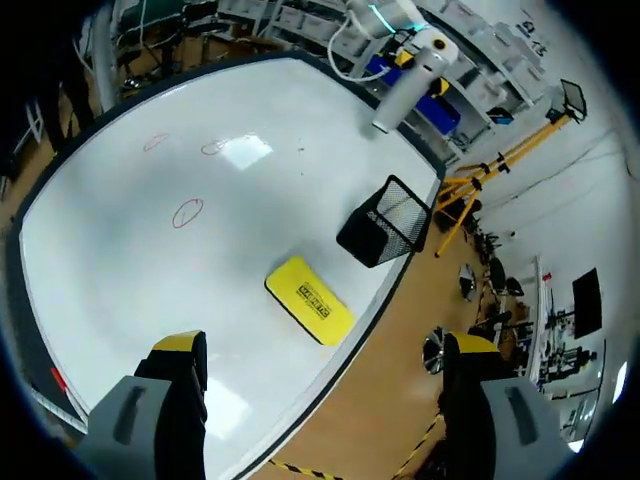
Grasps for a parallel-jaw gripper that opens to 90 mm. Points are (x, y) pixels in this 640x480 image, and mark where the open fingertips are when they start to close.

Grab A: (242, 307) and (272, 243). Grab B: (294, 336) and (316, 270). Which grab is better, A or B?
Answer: B

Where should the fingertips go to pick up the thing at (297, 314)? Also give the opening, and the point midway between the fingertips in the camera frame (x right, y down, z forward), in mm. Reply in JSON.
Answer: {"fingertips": [[286, 324], [327, 285]], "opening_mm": 72, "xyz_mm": [-21, 71, 245]}

